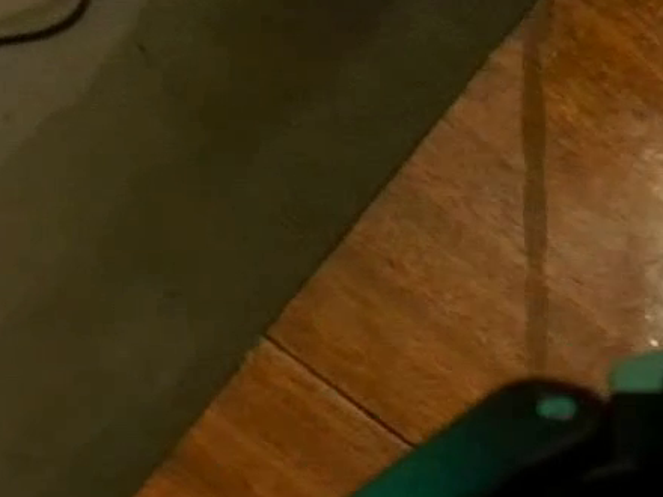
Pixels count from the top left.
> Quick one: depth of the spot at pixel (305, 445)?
415 mm
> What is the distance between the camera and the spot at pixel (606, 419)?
121 mm
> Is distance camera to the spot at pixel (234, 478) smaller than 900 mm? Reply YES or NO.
YES
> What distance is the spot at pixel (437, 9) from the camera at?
1104 mm
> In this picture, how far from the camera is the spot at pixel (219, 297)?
1233 mm
